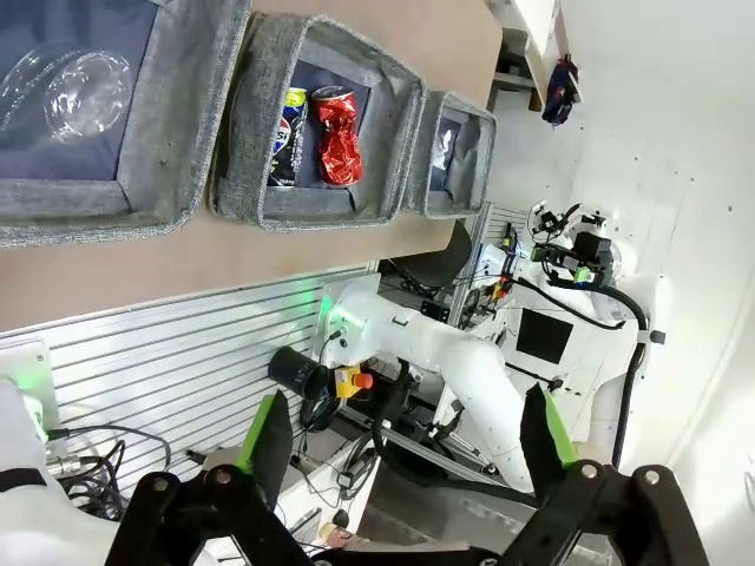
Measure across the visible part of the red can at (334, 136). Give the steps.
Actual size ~ 4.3 cm
Endpoints: (322, 138), (356, 133)
Size in the image = sqrt((356 - 322)**2 + (138 - 133)**2) = 34 px
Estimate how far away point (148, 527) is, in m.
0.07
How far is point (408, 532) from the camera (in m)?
2.94
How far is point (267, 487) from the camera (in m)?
0.11
